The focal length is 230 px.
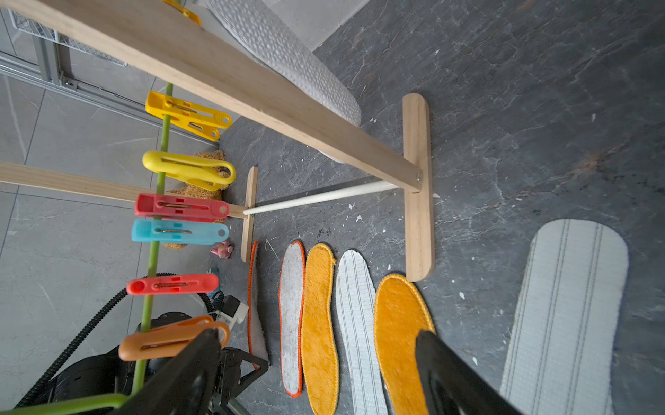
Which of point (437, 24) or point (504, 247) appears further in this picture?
point (437, 24)

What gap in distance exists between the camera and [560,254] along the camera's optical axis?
0.196 meters

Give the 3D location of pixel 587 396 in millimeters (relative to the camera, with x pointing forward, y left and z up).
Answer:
(176, -202, -132)

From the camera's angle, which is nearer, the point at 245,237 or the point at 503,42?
the point at 503,42

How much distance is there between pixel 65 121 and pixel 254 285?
0.658 m

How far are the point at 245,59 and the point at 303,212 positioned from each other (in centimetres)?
33.4

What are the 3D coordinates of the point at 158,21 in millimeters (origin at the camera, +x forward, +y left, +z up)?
(99, 69, 74)

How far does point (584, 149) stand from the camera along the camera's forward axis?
19.7 centimetres

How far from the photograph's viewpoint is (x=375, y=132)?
35.4 cm

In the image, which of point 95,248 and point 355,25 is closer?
point 355,25

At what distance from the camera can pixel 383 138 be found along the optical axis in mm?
341

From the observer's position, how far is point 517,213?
0.726 ft

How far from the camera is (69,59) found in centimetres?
56.2

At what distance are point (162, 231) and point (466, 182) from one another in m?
0.287

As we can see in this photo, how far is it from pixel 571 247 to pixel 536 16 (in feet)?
0.699

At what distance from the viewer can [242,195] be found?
0.645 metres

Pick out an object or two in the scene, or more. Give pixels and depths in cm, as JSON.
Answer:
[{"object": "pale dimpled grey-white insole", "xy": [287, 61], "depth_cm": 25.9}]

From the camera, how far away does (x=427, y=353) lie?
85 mm
